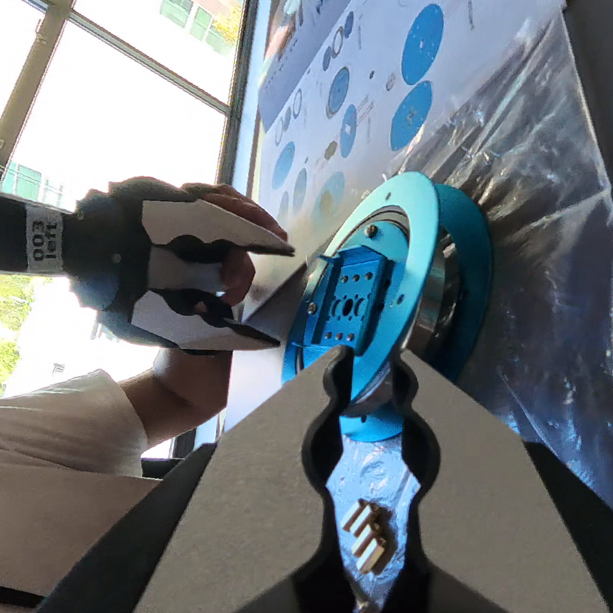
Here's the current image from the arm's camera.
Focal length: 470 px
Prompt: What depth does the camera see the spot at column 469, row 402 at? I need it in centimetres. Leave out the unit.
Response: 10.1

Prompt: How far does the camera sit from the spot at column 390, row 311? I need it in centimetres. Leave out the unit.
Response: 17.8

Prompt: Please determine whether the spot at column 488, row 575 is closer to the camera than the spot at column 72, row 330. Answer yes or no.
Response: Yes.

